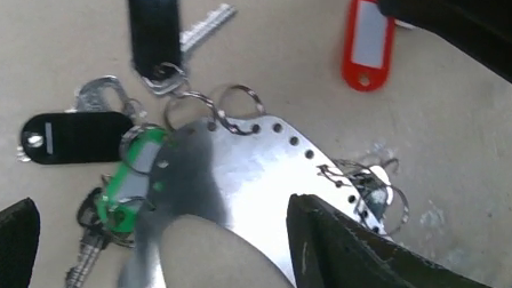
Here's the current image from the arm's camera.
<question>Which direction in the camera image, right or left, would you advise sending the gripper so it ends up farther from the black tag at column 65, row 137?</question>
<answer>right</answer>
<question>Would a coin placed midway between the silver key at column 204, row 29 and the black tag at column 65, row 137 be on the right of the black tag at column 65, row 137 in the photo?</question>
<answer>yes</answer>
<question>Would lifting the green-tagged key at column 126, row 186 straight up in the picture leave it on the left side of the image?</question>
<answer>yes</answer>
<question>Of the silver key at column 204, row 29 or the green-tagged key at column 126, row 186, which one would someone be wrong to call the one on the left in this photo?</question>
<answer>the silver key</answer>
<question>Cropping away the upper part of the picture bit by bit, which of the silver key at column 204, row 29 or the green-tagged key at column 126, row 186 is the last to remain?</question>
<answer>the green-tagged key</answer>
